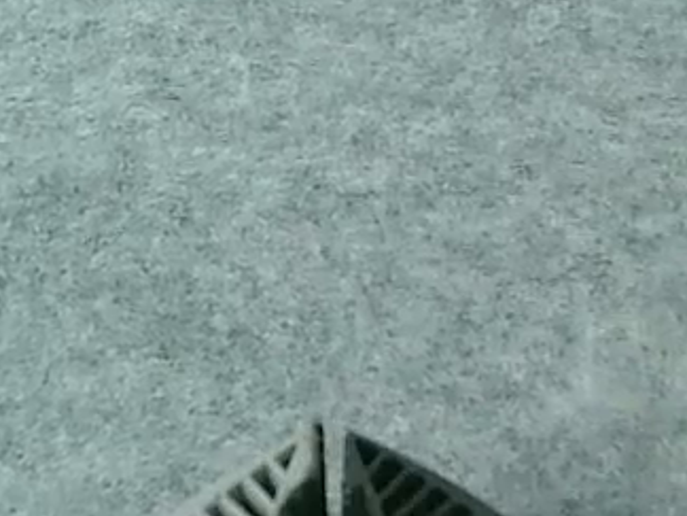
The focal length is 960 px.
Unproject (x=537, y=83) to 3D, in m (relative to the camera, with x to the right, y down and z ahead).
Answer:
(0.044, -0.039, 0.215)

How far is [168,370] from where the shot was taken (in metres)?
0.194

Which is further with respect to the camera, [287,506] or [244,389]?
[244,389]

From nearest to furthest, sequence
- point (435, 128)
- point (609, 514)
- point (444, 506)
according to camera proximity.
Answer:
1. point (444, 506)
2. point (609, 514)
3. point (435, 128)

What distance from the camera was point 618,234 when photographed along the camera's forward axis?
191 mm

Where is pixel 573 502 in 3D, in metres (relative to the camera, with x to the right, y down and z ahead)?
(0.040, 0.043, 0.164)

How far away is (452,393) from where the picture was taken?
7.07 inches

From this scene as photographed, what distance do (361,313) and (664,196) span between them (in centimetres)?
6.7

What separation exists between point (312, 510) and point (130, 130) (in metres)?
0.136

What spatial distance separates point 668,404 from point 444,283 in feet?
0.163

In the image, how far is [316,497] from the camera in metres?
0.121

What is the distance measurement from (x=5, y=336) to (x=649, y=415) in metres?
0.132

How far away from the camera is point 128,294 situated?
0.678 feet

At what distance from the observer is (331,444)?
7.07 inches

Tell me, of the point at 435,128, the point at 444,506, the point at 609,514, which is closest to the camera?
the point at 444,506

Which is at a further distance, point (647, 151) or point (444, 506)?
point (647, 151)

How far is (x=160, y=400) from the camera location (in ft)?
0.626

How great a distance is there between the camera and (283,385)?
7.37 inches

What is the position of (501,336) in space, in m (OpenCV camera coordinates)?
(0.031, 0.015, 0.184)

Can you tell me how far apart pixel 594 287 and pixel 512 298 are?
0.054 ft

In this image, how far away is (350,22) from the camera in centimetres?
23.7

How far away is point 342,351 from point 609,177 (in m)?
0.067
